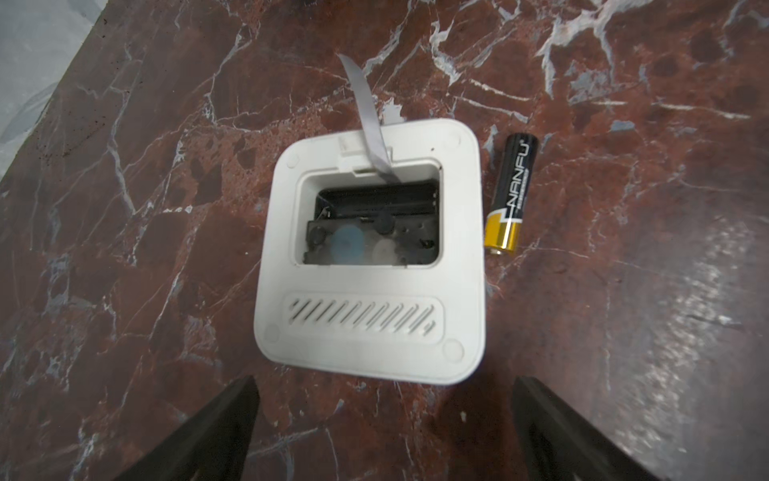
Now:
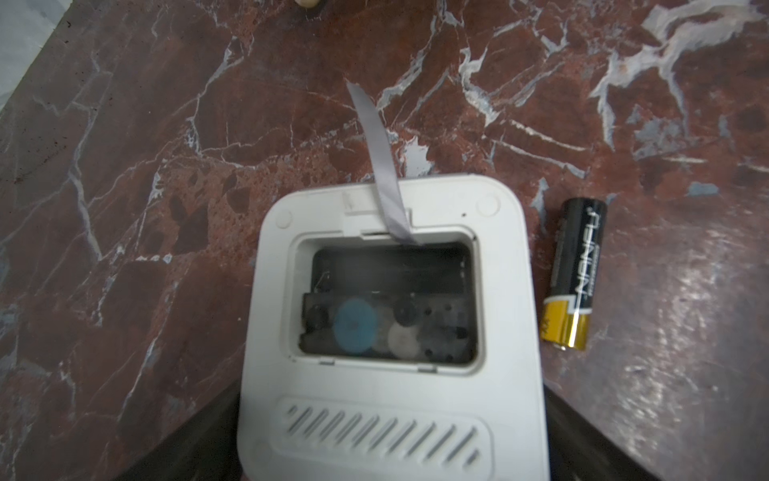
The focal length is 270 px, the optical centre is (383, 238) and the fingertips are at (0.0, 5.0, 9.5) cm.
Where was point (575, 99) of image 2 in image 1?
[523, 58]
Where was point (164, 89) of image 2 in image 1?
[186, 71]
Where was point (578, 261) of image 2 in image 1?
[511, 182]
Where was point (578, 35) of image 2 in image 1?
[529, 4]
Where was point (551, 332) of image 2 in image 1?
[490, 238]
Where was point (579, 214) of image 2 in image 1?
[515, 146]
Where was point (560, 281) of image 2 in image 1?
[497, 199]
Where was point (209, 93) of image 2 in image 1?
[222, 72]
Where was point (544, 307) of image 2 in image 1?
[487, 220]
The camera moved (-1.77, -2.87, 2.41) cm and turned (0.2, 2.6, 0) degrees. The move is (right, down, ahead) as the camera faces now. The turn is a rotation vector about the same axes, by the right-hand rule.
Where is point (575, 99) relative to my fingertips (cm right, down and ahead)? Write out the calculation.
Match in image 1: (523, 58)
Lens distortion: small
With the camera's turn undone = (523, 58) rotated by (-0.2, -2.6, 0) degrees = (508, 63)
Shift in x = 508 - 575 = -67 px
Pixels from centre = 508 - 383 = 125 px
Depth = (focal length * move right - pixels from centre * move ahead) / shift = (270 * (-1.77) - 125 * 2.41) / (-67) = (-477.9 - 301.25) / (-67) = -779.15 / (-67) = 11.6 cm
Right of the camera ~ 8.3 cm
Down from the camera ~ -5.6 cm
Offset = (right, down, depth) - fingertips = (8.3, -5.6, 11.6) - (0.0, 5.0, 9.5) = (8.3, -10.6, 2.1) cm
Is that point where the fingertips would close? no
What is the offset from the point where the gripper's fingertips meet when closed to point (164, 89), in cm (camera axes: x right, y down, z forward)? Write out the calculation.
Match in image 1: (186, 71)
Lens distortion: small, but non-square pixels can throw off triangulation
Depth by eye ~ 18.8 cm
Right of the camera ~ -15.3 cm
Down from the camera ~ -9.7 cm
Offset = (right, down, depth) - fingertips = (-15.3, -9.7, 18.8) - (0.0, 5.0, 9.5) = (-15.3, -14.7, 9.3) cm
Is that point where the fingertips would close? no
